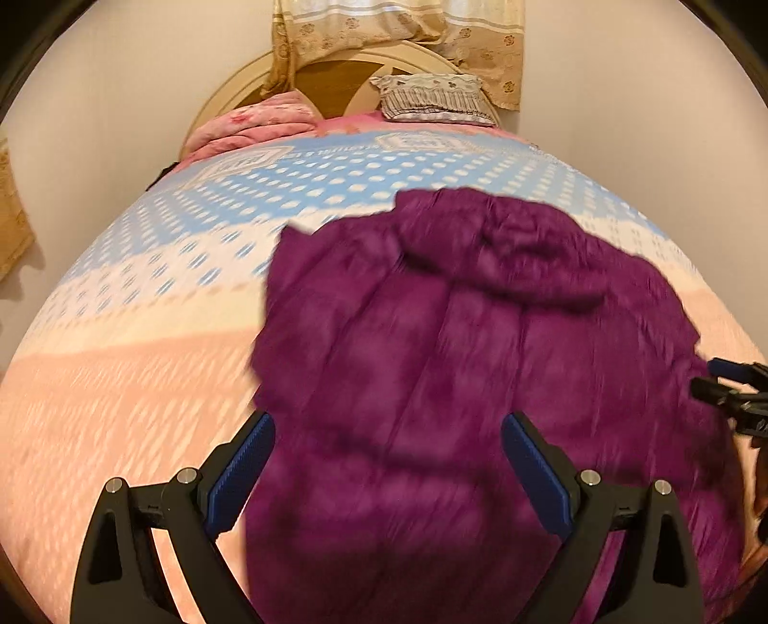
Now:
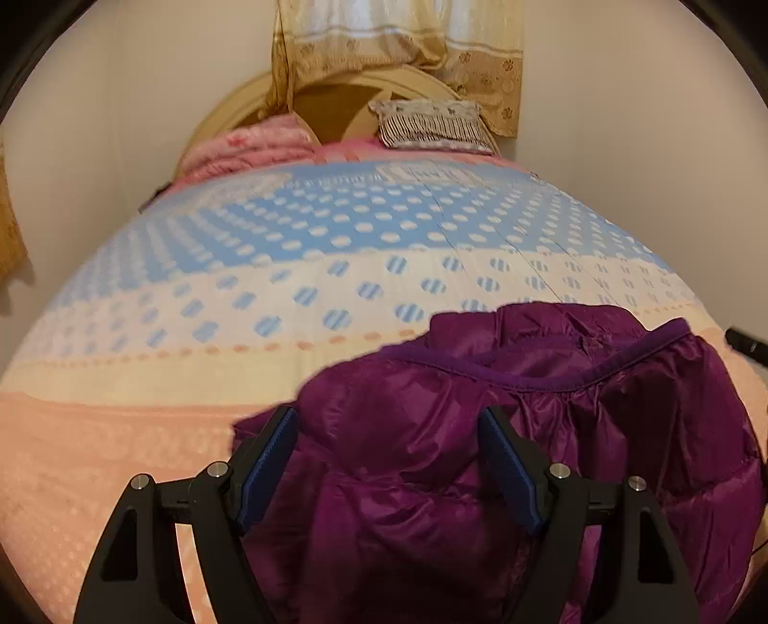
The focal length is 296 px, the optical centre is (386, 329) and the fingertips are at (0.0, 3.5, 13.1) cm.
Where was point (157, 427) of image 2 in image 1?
[161, 355]
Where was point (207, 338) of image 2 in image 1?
[210, 281]
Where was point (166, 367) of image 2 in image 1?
[171, 308]
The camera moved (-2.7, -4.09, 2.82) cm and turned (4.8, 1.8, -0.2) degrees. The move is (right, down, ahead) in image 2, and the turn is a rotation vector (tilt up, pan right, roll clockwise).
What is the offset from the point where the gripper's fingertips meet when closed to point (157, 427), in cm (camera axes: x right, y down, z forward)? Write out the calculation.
Match in image 1: (161, 355)
Lens distortion: too large to triangulate
Estimated depth ~ 18.5 cm
Right of the camera ~ -19.6 cm
Down from the camera ~ 8.3 cm
Offset = (right, down, depth) - fingertips = (-19.6, 8.3, 18.5) - (0.0, 3.5, 13.1) = (-19.6, 4.8, 5.4) cm
Between the fingers? no
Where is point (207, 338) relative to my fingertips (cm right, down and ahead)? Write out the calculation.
Match in image 1: (210, 281)
Lens distortion: too large to triangulate
Estimated depth ~ 26.4 cm
Right of the camera ~ -18.4 cm
Down from the camera ~ 0.9 cm
Offset = (right, down, depth) - fingertips = (-18.4, 0.9, 26.4) - (0.0, 3.5, 13.1) = (-18.4, -2.6, 13.3) cm
Between the fingers? no
